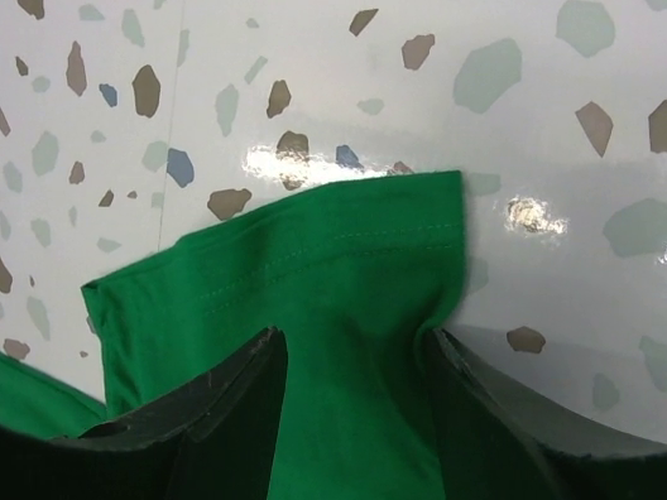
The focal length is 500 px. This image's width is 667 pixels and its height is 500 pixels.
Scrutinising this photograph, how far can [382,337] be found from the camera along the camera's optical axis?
157 millimetres

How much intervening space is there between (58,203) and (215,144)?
9.1 centimetres

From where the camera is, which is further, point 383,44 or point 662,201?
point 383,44

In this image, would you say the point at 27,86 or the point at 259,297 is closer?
the point at 259,297

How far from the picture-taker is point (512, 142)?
0.445 feet

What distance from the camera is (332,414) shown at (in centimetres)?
16.8

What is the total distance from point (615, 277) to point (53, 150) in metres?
0.225

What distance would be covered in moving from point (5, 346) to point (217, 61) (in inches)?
7.33

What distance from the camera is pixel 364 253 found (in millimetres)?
156

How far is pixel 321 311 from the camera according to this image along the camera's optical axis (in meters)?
0.166

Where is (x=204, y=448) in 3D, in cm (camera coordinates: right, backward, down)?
(-1.9, -7.1, 2.9)

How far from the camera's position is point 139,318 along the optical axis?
20.7 cm

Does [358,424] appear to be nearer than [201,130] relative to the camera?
Yes

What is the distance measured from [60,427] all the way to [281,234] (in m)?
0.159

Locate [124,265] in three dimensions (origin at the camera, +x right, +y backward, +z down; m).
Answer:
(-0.086, -0.210, 0.007)

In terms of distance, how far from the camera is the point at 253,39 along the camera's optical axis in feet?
0.562

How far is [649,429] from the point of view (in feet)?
0.409

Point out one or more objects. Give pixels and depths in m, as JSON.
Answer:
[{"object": "sleeve", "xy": [286, 255], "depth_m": 0.170}]
